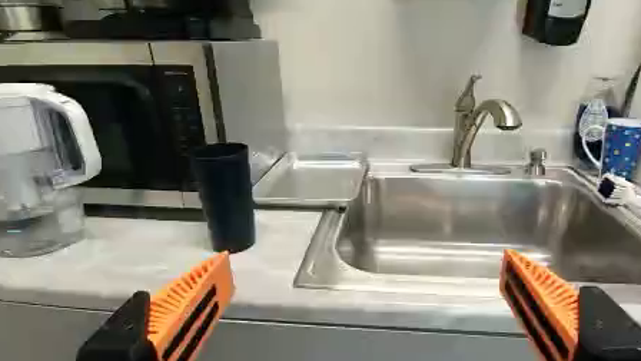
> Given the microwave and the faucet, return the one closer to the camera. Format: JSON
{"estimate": "microwave"}
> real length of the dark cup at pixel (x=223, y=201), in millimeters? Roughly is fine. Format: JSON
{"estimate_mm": 183}
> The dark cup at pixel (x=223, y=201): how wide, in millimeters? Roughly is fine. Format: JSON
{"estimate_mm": 77}
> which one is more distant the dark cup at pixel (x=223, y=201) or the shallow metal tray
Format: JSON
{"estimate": "shallow metal tray"}
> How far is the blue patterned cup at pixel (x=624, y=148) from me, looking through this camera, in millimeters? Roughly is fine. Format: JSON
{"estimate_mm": 788}
